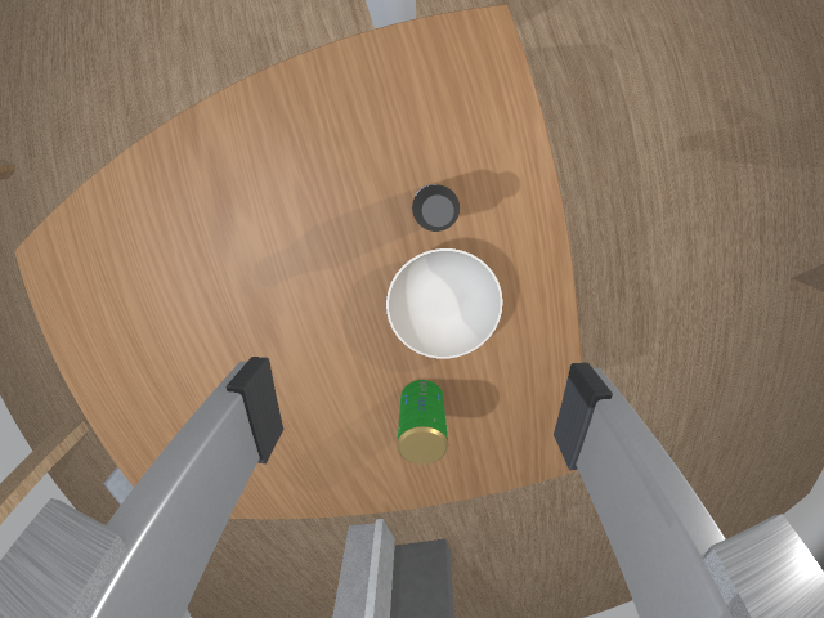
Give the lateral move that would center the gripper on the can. Right 0.4 cm.
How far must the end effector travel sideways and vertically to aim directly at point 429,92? Right 0.9 cm, up 17.4 cm.
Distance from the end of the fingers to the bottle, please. 26.4 cm.
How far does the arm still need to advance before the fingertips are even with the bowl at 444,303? 38.8 cm.
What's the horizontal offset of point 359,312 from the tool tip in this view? Left 8.7 cm.
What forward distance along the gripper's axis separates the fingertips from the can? 28.2 cm.
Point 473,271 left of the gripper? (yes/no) No.
